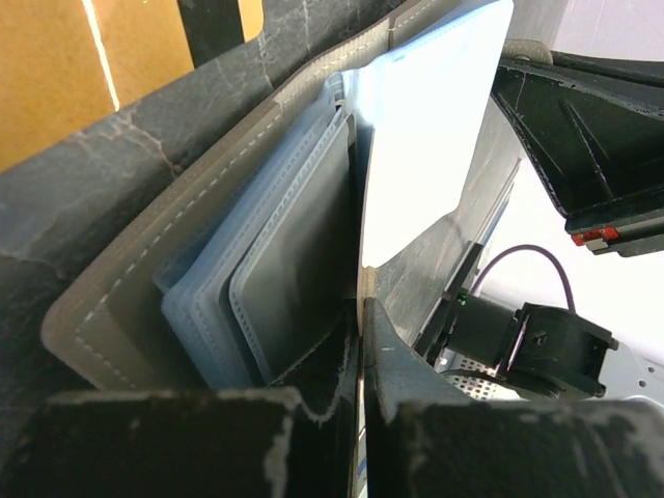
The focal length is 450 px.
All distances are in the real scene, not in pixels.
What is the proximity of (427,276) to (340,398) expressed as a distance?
0.266m

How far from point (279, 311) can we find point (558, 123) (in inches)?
5.84

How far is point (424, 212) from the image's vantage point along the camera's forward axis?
186 mm

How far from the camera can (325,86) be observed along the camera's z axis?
105 millimetres

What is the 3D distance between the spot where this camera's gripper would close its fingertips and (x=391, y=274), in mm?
88

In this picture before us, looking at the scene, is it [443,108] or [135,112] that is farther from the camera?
[443,108]

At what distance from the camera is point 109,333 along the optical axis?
73mm

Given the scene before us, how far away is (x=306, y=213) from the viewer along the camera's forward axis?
3.89 inches

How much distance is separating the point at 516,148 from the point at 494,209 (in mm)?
81

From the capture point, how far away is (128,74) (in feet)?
0.216

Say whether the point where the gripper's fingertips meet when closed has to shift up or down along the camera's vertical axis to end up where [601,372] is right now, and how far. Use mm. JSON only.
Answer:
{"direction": "down", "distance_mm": 91}

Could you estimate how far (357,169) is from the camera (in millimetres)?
123

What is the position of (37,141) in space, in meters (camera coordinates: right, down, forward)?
(-0.037, -0.013, 0.059)

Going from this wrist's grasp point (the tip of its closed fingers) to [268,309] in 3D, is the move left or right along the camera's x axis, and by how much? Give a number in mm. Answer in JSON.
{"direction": "left", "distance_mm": 23}

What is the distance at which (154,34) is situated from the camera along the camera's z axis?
0.067m

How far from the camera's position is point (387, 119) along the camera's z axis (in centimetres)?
12.5

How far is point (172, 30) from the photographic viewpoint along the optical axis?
69 mm

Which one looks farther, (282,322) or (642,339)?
(642,339)

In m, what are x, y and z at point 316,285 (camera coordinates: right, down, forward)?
(-0.004, 0.009, 0.113)

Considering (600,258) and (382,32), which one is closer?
(382,32)

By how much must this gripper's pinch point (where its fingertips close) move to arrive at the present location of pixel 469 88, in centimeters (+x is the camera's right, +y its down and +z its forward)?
(3.8, -7.5, 0.3)

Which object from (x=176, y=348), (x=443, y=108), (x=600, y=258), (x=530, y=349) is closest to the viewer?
(x=176, y=348)

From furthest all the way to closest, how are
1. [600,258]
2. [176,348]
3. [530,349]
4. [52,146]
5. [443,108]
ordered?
[600,258] > [530,349] > [443,108] > [176,348] > [52,146]

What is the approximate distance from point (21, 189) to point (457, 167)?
6.15 inches

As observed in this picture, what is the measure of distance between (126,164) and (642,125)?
0.178 metres

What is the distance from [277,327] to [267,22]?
0.061 m

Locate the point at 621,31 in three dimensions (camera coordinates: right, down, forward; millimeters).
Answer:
(332, -250, 485)
